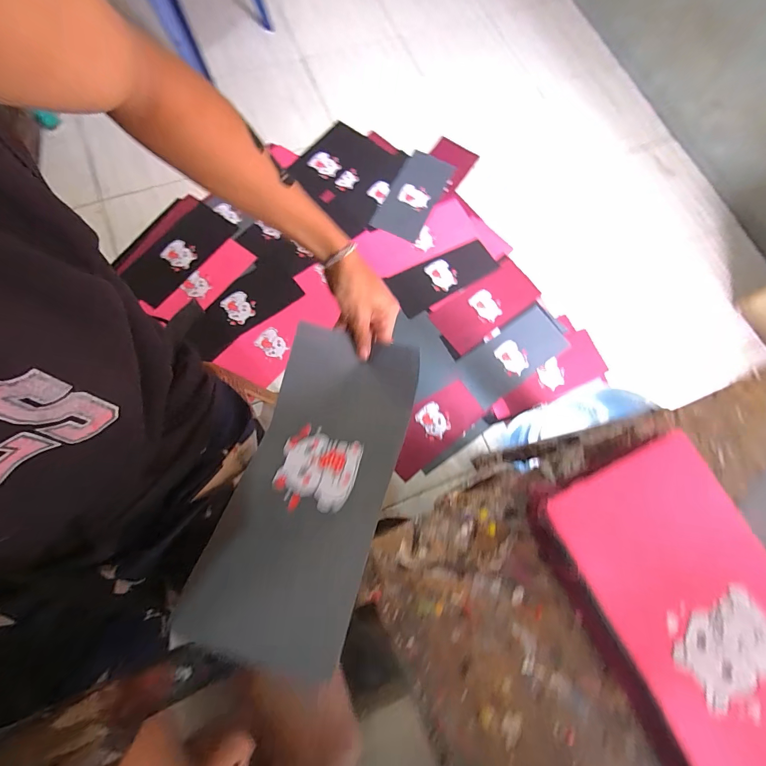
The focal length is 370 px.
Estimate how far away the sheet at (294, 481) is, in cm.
41.0
